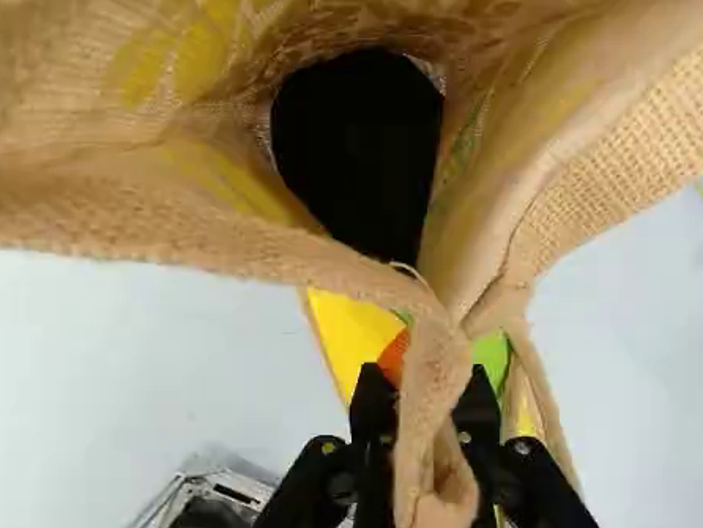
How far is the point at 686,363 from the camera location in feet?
2.054

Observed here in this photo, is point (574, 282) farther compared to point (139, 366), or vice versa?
point (139, 366)

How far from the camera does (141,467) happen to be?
0.764 m

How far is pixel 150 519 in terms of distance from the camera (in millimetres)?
552

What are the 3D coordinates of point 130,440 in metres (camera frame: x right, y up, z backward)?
(-0.401, -0.328, -0.761)

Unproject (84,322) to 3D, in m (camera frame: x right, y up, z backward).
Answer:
(-0.452, -0.104, -0.740)

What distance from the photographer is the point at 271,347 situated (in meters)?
0.719

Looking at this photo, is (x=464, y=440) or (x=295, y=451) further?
(x=295, y=451)

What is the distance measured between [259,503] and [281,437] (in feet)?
0.371

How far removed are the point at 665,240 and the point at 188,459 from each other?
0.994 meters

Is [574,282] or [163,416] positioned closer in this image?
[574,282]

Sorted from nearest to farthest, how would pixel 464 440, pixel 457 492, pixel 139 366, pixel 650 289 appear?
pixel 457 492, pixel 464 440, pixel 650 289, pixel 139 366

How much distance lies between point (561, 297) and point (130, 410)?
81.9 cm

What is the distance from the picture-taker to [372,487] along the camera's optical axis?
109 mm

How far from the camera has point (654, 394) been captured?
63.6 centimetres

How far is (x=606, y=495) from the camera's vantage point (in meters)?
0.658

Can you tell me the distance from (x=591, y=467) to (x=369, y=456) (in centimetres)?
79.4

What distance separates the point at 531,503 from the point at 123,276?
763 millimetres

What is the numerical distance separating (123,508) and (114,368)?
0.280 metres

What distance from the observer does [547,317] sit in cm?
65.1

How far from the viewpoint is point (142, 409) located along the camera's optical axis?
750 mm

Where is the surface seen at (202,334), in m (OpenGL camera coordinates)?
(-0.257, -0.128, -0.725)

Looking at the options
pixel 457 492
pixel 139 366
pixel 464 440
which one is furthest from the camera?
pixel 139 366
